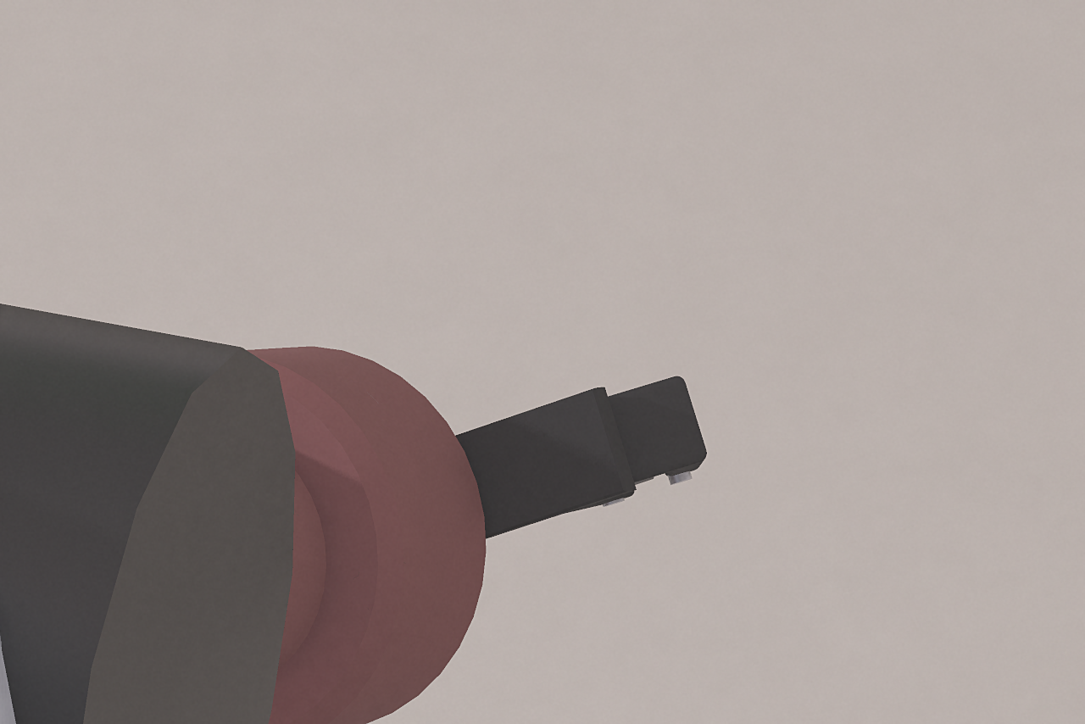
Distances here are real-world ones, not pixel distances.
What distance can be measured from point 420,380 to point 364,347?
0.144 ft

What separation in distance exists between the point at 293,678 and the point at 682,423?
0.299 feet

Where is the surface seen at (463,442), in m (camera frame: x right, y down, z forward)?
(-0.015, 0.015, 0.686)

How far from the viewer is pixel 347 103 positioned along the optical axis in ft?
7.456

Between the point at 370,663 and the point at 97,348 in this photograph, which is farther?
the point at 370,663

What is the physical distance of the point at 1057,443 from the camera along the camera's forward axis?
2047 mm

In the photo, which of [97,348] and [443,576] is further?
[443,576]

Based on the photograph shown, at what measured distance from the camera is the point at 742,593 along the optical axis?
1961mm

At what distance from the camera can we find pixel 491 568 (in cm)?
197.4

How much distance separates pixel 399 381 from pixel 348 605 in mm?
55

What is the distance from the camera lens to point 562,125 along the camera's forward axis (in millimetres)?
2257

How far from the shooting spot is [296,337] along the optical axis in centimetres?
211.1

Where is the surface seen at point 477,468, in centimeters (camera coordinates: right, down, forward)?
(-1.2, 2.0, 68.5)

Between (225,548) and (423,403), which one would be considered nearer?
(225,548)

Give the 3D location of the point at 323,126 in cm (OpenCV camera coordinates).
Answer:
(-13.8, -14.8, 225.5)

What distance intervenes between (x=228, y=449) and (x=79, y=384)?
3.1 centimetres

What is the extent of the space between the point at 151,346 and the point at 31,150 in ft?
5.705

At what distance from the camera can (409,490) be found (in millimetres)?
653

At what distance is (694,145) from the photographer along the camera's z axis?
7.357 ft

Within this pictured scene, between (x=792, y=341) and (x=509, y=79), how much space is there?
0.299 metres

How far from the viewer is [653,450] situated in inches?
26.85
